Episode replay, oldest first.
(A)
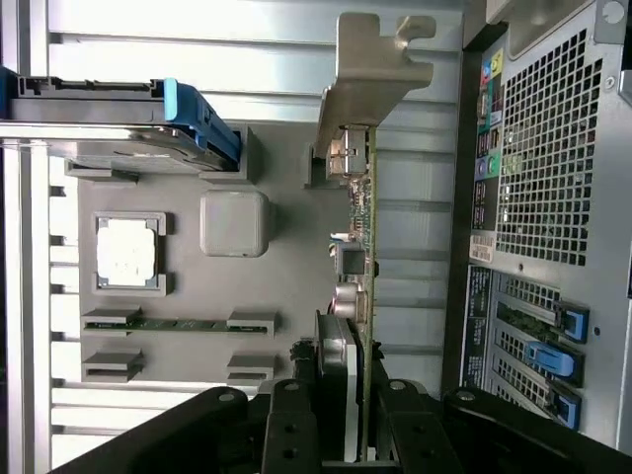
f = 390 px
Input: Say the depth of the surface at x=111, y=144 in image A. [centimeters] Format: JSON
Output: {"value_cm": 17.0}
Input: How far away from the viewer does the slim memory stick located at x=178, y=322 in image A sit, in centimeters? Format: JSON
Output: {"value_cm": 30.2}
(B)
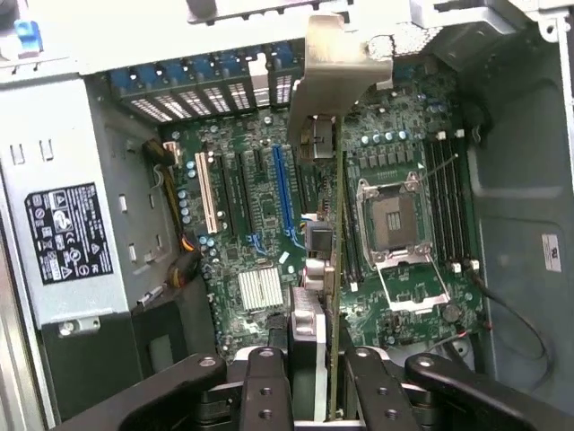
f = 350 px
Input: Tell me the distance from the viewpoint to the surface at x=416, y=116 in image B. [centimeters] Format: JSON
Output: {"value_cm": 38.1}
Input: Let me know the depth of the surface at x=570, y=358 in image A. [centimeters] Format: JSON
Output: {"value_cm": 17.6}
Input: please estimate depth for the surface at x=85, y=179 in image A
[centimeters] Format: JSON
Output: {"value_cm": 28.7}
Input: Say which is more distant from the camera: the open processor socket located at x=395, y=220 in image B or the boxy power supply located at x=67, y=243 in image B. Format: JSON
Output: {"value": "open processor socket"}
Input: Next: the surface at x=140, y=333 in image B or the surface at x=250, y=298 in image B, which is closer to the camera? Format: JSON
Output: {"value": "surface at x=140, y=333 in image B"}
